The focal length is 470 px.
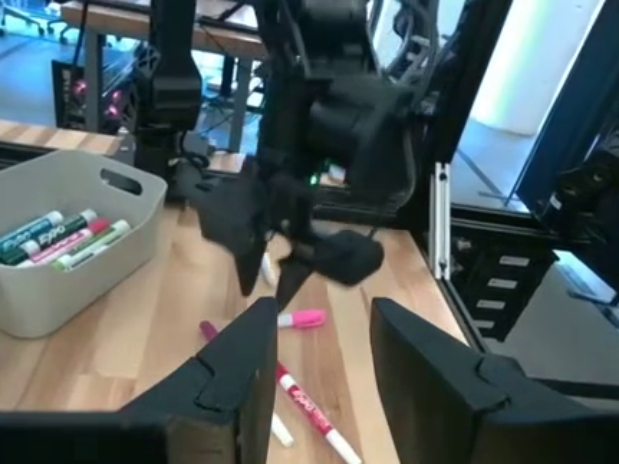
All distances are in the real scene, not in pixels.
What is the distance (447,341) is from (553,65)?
13.967ft

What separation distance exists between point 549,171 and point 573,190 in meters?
2.345

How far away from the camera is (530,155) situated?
2.984 meters

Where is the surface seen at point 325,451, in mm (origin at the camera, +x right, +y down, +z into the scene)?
(12, 167, 350)

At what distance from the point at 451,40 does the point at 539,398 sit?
0.569 meters

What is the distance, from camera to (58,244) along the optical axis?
46.1 centimetres

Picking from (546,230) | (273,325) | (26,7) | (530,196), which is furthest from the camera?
(26,7)

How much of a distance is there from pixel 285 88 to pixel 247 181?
0.084 m

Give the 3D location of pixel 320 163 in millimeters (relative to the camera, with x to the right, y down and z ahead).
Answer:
(7, -46, 317)

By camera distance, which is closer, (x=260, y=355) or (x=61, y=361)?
(x=260, y=355)

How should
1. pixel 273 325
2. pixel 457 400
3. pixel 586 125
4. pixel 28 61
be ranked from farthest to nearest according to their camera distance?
pixel 28 61 → pixel 586 125 → pixel 273 325 → pixel 457 400

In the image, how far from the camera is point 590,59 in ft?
8.485

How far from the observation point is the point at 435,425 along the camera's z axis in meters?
0.073

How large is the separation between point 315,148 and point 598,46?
286.7 centimetres

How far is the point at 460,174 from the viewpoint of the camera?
10.722 feet

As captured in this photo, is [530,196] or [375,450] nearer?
[375,450]

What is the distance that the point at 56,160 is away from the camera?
497mm

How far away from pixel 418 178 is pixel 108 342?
443mm

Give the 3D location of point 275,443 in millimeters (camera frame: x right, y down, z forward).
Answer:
(-26, 159, 346)

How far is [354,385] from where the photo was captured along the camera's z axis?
1.344 feet

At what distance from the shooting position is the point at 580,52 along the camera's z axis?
2.671m

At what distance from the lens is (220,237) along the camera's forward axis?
13.58 inches

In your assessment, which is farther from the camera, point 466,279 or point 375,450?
point 466,279
